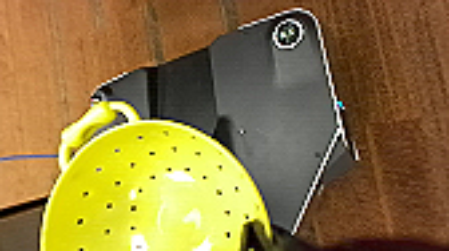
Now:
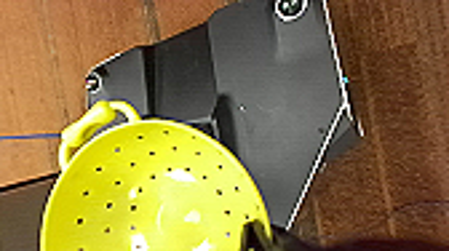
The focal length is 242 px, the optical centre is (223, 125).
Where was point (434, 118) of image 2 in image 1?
[442, 194]
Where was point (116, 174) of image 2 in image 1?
moved
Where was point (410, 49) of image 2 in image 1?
[415, 124]
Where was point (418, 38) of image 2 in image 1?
[423, 115]
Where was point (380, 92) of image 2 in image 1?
[387, 163]
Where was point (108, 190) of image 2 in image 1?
moved
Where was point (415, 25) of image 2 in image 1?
[419, 102]
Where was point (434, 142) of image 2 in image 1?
[443, 218]
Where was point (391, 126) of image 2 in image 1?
[399, 198]
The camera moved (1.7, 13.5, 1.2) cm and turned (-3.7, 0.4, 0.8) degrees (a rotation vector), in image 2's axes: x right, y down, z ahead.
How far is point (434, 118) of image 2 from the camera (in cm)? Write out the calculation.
Same point in image 1: (442, 194)
Lens distortion: small
Without the rotation = (442, 194) rotated by (3.7, -0.4, -0.8) degrees = (436, 174)
Shift in y = 174 - 118 = 56 px
Pixels from centre = 174 - 125 = 49 px
Depth = (focal length * move down - pixels from centre * move ahead) / shift = (242 * 13.5 - 49 * 1.2) / 56 = (3267 - 58.8) / 56 = 3208.2 / 56 = 57.3 cm
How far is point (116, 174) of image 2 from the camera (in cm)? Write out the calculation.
Same point in image 1: it moved, so can't triangulate
Depth: about 14.2 cm
